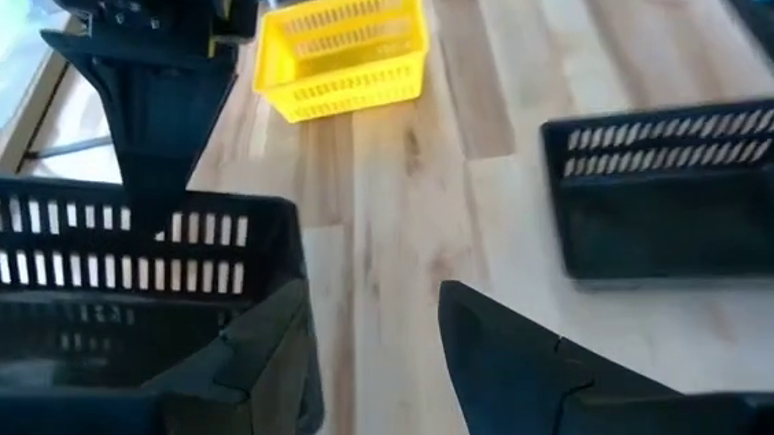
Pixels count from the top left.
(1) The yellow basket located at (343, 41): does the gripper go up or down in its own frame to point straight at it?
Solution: Up.
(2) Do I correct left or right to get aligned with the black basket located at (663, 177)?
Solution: Right.
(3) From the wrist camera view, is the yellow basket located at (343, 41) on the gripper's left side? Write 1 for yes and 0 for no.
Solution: 1
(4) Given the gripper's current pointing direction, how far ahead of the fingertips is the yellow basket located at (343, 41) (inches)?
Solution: 15.9in.
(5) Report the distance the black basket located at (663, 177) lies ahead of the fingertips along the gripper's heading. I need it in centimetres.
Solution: 20.1cm.
